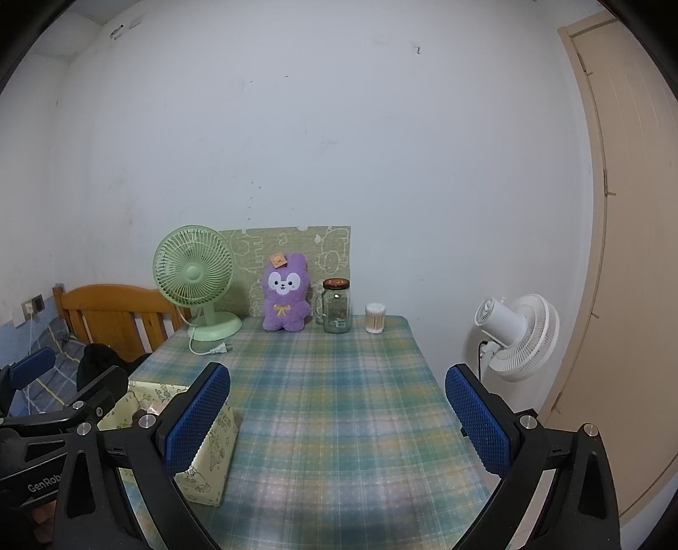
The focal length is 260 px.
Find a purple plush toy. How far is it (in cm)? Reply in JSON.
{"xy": [286, 285], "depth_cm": 71.5}
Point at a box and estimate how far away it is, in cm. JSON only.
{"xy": [201, 484], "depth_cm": 20.9}
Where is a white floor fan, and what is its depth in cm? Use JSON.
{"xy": [523, 329], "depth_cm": 63.1}
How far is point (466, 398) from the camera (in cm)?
8.5
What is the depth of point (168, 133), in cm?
62.2
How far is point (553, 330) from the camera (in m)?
0.546
